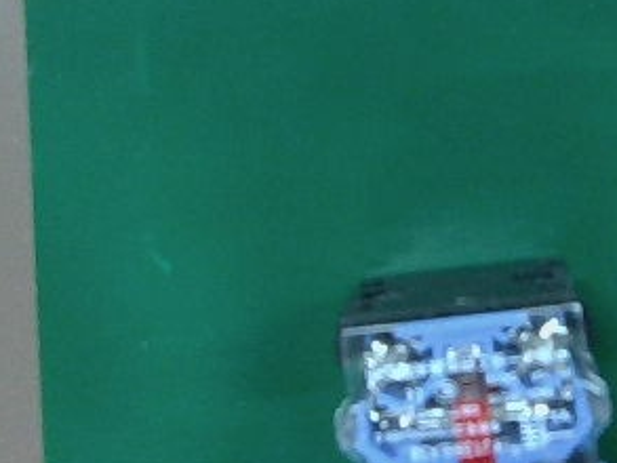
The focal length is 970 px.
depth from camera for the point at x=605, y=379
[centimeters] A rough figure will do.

15 cm or so.

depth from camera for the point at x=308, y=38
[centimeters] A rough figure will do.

15 cm or so.

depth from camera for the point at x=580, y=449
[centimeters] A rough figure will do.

13 cm or so.

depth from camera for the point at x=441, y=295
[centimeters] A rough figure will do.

14 cm or so.

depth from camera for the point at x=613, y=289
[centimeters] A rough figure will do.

15 cm or so.

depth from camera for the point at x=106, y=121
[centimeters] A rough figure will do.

15 cm or so.

